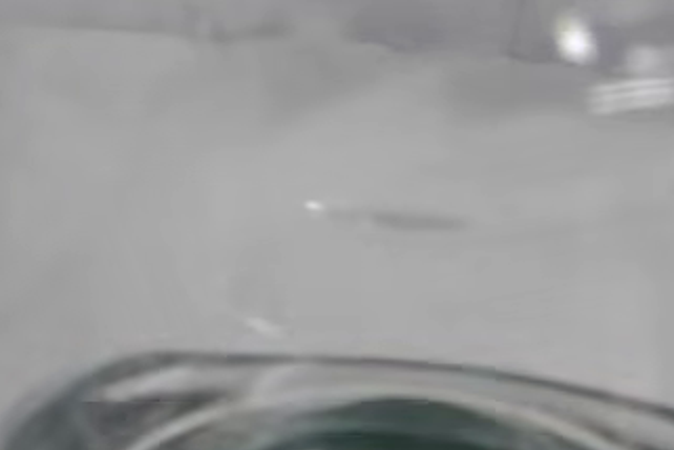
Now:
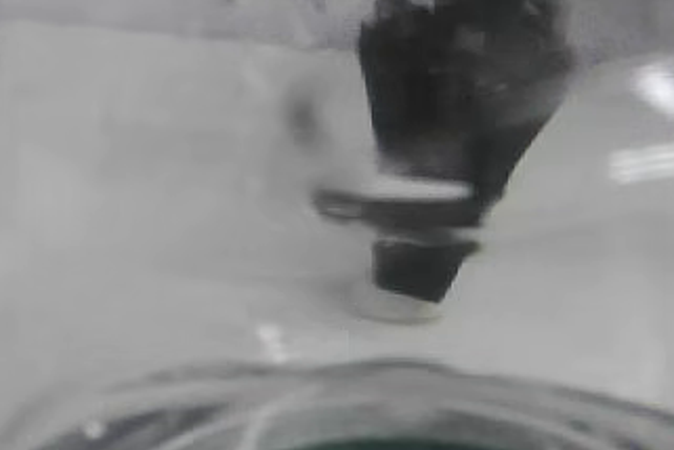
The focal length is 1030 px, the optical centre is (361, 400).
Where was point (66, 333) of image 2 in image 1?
out of view
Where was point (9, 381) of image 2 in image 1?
out of view
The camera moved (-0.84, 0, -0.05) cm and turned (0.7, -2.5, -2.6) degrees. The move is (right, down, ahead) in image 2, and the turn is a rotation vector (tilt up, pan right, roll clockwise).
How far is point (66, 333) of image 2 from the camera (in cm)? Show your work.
Same point in image 1: out of view, so can't triangulate
Depth by eye ≈ 28.1 cm
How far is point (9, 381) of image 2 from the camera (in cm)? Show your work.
Same point in image 1: out of view, so can't triangulate
Depth by eye ≈ 25.9 cm
